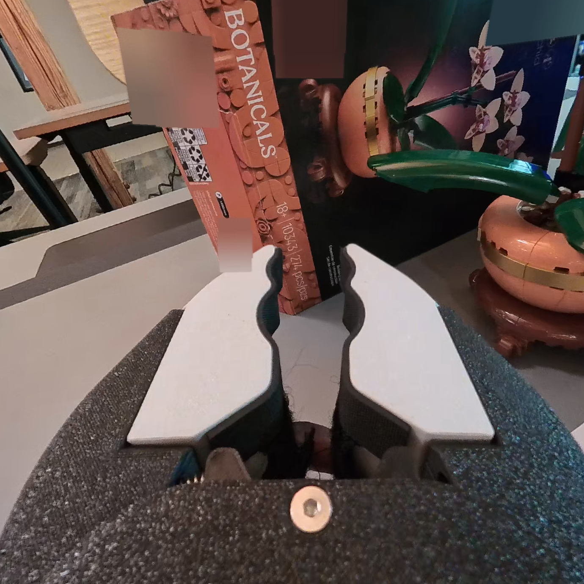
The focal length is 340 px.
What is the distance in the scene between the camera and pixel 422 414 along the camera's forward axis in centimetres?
6.7

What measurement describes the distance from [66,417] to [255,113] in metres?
0.216

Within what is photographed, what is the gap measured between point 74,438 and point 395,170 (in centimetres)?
15.2

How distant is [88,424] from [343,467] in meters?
0.124

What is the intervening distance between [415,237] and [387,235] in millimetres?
29

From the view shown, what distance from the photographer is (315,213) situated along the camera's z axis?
216mm

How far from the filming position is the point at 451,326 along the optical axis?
0.281ft

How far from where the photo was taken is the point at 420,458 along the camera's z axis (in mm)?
64

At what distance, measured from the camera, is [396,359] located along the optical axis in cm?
7.8

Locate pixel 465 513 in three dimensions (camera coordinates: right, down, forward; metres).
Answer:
(0.025, 0.032, 0.049)

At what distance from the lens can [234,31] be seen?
150 millimetres

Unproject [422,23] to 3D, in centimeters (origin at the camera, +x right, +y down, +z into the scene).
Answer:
(7.3, -15.1, 17.8)

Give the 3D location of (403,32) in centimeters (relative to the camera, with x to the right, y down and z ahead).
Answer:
(6.2, -14.4, 17.7)

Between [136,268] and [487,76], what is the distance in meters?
0.348

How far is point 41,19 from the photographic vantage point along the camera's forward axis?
13.708 ft

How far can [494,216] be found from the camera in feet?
0.561

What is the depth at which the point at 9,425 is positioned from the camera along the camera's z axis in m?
0.232

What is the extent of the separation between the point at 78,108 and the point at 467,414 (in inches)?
80.11
